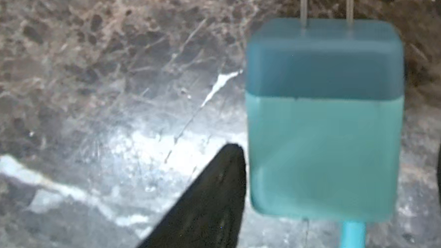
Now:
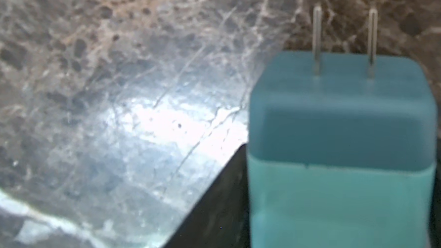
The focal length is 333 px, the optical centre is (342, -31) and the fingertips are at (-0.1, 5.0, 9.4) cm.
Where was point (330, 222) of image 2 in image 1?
[316, 149]
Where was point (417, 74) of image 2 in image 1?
[389, 28]
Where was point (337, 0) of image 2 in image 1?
out of view
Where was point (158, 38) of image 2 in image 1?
[166, 11]
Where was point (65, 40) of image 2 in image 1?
[83, 16]
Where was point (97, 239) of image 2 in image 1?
[105, 206]
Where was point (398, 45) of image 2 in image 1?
[374, 11]
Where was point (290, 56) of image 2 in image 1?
[282, 19]
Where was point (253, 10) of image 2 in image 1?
out of view
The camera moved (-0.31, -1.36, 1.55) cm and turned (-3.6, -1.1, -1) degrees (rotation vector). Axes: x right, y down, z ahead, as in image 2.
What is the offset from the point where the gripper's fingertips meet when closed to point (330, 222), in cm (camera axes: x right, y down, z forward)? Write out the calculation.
Match in image 1: (316, 149)
Lens distortion: small
Corrected for the turn = (316, 149) rotated by (3.6, 1.1, 1) degrees = (320, 122)
Shift in y = 122 - 222 = -100 px
Pixels from centre = 122 - (-31) = 153 px
Depth = (focal length * move down - pixels from centre * move ahead) / shift = (333 * (-1.36) - 153 * 1.55) / (-100) = (-452.88 - 237.15) / (-100) = -690.03 / (-100) = 6.9 cm
Right of the camera ~ -0.2 cm
Down from the camera ~ 4.9 cm
From the fingertips = (right, down, depth) - fingertips = (-0.2, 4.9, 6.9) - (-0.1, 5.0, 9.4) = (-0.1, -0.1, -2.5) cm
Would closing now pinch that exact spot? maybe
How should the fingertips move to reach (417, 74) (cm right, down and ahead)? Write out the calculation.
Match in image 1: (389, 28)
Lens distortion: small
Corrected for the turn = (389, 28) rotated by (3.6, 1.1, 1) degrees = (394, 8)
Shift in y = 8 - 74 = -66 px
Pixels from centre = 8 - (-31) = 39 px
Depth = (focal length * move down - pixels from centre * move ahead) / shift = (333 * (-1.36) - 39 * 1.55) / (-66) = (-452.88 - 60.45) / (-66) = -513.33 / (-66) = 7.8 cm
Right of the camera ~ 1.8 cm
Down from the camera ~ 2.3 cm
From the fingertips = (right, down, depth) - fingertips = (1.8, 2.3, 7.8) - (-0.1, 5.0, 9.4) = (1.9, -2.7, -1.6) cm
Would closing now pinch that exact spot? no
